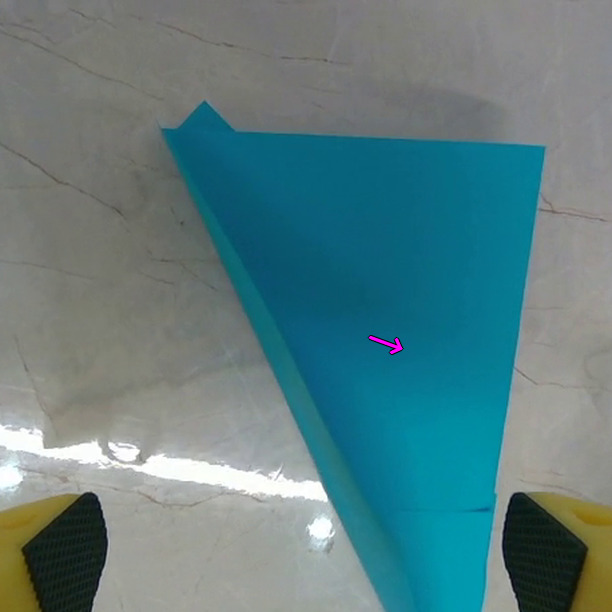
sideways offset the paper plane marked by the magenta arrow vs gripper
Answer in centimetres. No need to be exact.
3 cm to the right

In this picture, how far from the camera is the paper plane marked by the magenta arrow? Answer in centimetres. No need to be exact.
14 cm

